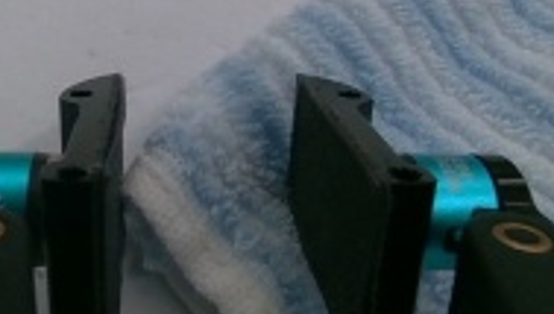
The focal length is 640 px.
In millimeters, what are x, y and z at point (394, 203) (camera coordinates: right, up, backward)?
(12, -5, -74)

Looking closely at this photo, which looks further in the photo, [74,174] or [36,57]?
[36,57]

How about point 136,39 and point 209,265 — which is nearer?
point 209,265

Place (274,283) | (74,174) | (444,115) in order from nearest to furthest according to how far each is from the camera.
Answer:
(74,174)
(274,283)
(444,115)

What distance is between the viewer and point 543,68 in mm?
119

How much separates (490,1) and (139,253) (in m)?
0.080

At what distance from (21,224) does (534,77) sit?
9.1 centimetres

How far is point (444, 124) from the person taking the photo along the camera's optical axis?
110 millimetres

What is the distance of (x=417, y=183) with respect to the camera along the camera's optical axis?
0.241 ft

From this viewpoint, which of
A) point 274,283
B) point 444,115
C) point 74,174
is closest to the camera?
point 74,174

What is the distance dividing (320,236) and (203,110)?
2.6 centimetres

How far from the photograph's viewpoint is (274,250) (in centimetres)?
9.2

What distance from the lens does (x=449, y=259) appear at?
82 mm

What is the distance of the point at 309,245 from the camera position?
9.2cm

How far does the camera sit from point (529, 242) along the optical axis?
2.95 inches

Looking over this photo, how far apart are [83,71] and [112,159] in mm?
51

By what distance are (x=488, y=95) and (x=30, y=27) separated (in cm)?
8.7

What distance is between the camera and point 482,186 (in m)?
0.083

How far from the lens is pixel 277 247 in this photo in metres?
0.093

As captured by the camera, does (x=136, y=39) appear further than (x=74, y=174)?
Yes

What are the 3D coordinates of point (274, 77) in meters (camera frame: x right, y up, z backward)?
(-0.001, 0.013, -0.105)

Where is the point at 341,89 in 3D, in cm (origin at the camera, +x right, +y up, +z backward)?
(0.9, 1.0, -9.5)
